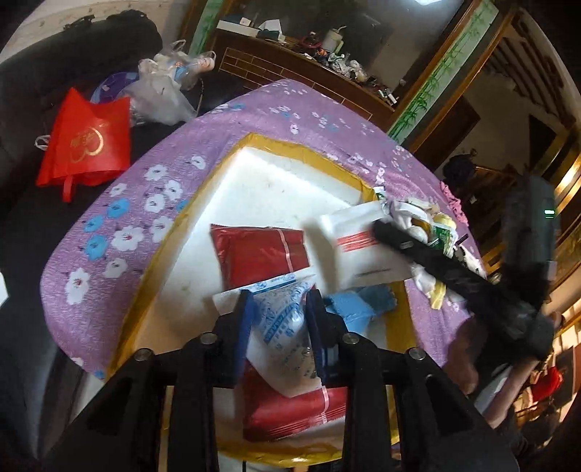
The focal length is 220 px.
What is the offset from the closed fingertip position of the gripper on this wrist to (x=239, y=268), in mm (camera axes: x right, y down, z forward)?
(-28, -14, 22)

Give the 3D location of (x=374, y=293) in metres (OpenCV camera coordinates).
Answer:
(0.081, 0.046, 0.176)

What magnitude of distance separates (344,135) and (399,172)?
19.2 cm

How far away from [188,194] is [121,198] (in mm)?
65

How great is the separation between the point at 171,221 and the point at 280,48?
1.28 meters

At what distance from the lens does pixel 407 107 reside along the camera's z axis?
40.80 inches

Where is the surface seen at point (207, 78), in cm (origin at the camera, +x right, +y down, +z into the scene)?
(-39.1, -86.6, 93.8)

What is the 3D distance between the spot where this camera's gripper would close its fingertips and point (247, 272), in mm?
33

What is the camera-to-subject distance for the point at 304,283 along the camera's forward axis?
0.14 meters

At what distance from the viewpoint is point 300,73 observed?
3.274 ft

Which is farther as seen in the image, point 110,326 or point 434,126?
point 434,126

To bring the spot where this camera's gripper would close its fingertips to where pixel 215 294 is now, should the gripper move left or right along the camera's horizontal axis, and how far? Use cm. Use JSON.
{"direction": "left", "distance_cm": 4.5}

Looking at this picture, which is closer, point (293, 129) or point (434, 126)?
point (293, 129)

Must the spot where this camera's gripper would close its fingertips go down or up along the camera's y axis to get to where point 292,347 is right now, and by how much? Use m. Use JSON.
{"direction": "down", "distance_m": 0.022}

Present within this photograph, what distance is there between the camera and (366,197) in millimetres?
289

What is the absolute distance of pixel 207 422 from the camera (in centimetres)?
4.1

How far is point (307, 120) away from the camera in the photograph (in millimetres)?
446

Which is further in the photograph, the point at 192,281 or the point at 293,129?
the point at 293,129

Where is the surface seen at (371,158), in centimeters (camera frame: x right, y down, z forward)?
(22.1, -19.4, 48.4)

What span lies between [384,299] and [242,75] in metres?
1.39

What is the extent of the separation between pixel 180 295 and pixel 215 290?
0.03 metres

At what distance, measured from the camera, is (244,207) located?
216mm

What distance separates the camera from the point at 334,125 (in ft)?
1.68

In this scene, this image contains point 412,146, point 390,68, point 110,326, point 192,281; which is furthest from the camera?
point 412,146

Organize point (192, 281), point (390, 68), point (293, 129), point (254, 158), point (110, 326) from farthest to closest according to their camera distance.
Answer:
point (390, 68) → point (293, 129) → point (254, 158) → point (192, 281) → point (110, 326)

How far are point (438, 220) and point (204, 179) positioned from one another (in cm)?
36.1

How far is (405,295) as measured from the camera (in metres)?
0.17
